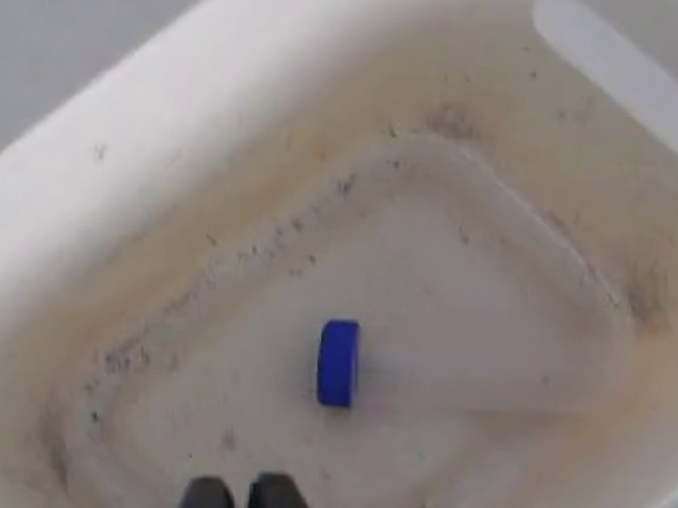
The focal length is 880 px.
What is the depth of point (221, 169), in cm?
32.0
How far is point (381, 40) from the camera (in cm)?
30.6
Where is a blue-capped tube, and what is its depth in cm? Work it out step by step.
Pixel: (338, 365)
Edges: (318, 361), (622, 388)
Size in pixels = √((622 − 318)² + (388 − 361)²) = 305 px
Actual size ≈ 11.4 cm
Distance from the camera = focal length × actual size ÷ size in pixels = 880 × 11.4 ÷ 305 = 32.9 cm
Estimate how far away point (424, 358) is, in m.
0.350
